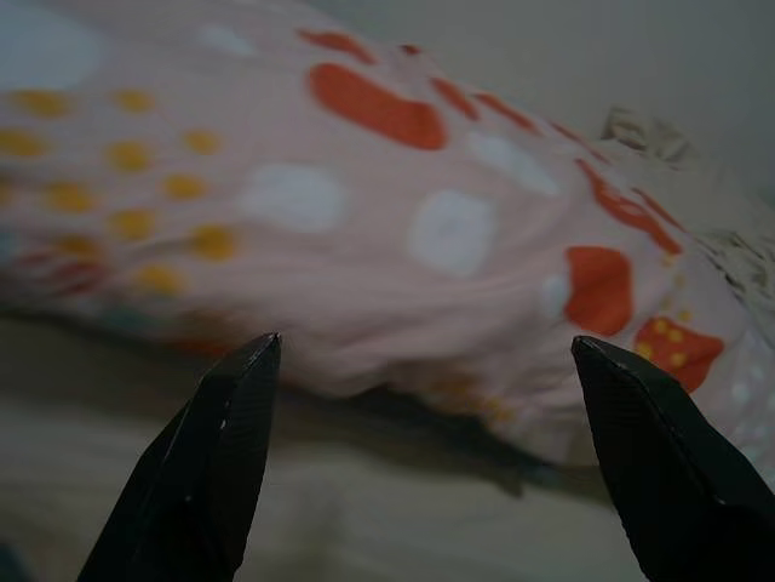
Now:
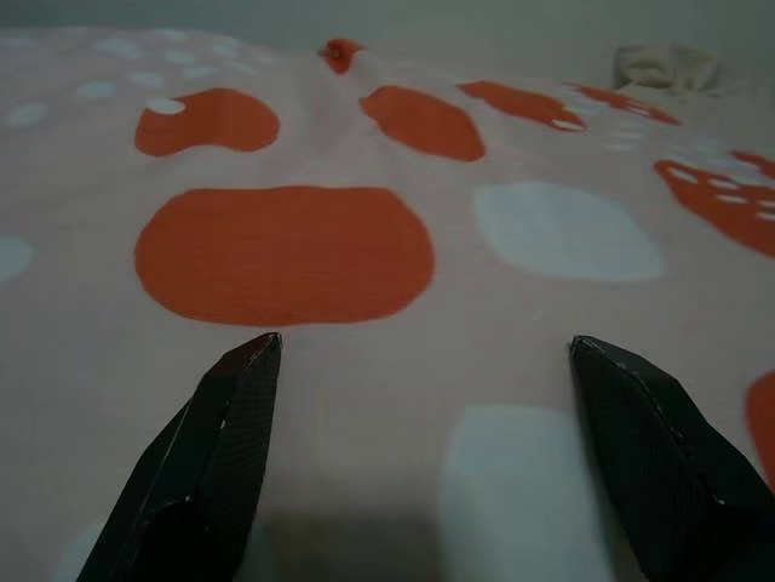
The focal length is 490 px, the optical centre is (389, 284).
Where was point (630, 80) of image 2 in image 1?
[614, 135]
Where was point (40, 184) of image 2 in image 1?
[243, 31]
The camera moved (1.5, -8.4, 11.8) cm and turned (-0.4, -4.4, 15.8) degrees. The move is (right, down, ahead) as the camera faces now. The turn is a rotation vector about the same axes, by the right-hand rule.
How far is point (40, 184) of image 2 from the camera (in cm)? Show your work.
Same point in image 1: (243, 31)
Lens distortion: small
With the camera's turn undone = (243, 31) rotated by (0.4, 4.4, -15.8) degrees = (220, 76)
Disparity in x = 220 - 40 = 180 px
Pixels from centre = 220 - 389 = -169 px
Depth = (focal length * move right - pixels from centre * move ahead) / disparity = (490 * 1.5 - (-169) * 11.8) / 180 = (735 - (-1994.2)) / 180 = 2729.2 / 180 = 15.2 cm
